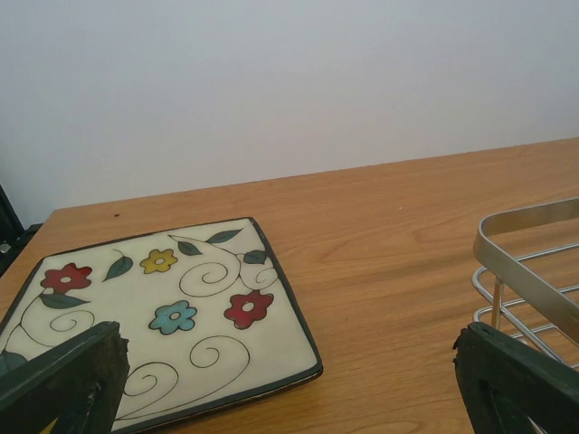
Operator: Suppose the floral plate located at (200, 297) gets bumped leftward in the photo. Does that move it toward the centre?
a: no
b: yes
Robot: a
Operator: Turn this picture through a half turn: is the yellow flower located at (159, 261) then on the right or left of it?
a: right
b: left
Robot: a
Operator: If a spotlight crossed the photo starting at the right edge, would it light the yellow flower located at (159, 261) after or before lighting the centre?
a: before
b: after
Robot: b
